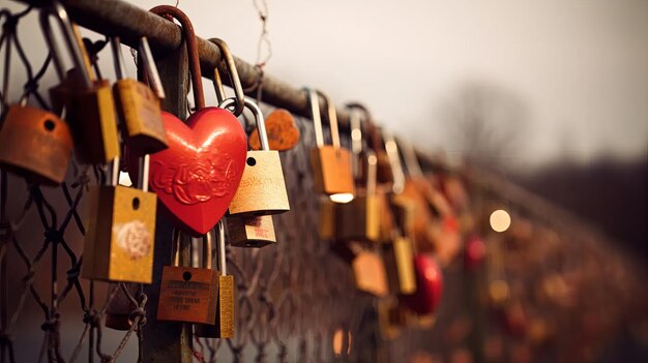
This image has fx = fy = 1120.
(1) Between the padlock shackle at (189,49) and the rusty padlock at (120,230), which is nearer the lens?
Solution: rusty padlock
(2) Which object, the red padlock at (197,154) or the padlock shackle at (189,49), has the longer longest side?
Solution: red padlock
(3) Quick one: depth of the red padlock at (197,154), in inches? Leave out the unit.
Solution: 20.6
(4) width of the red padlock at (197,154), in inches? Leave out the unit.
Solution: 2.1
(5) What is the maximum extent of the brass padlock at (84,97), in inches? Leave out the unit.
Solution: 2.7
